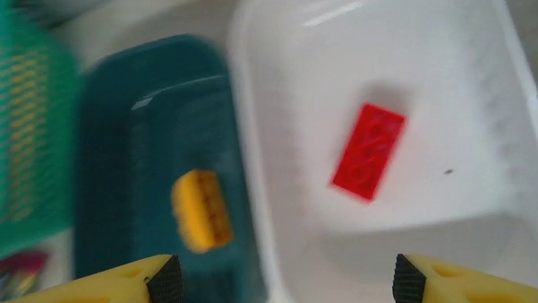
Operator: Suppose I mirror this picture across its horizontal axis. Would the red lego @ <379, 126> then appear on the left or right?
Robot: Right
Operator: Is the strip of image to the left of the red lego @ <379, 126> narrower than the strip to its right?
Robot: No
